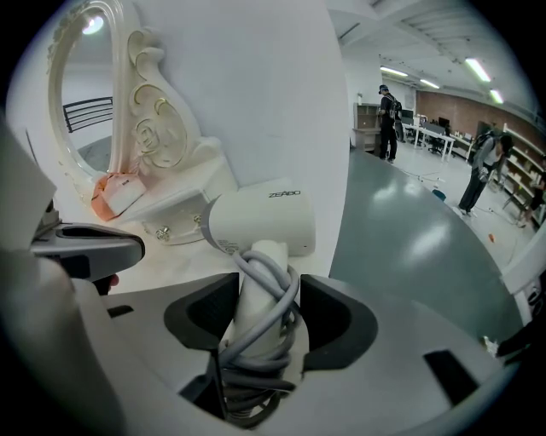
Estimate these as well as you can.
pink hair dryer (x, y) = No pink hair dryer in view
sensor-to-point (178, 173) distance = 24.1 cm
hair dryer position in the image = (260, 220)
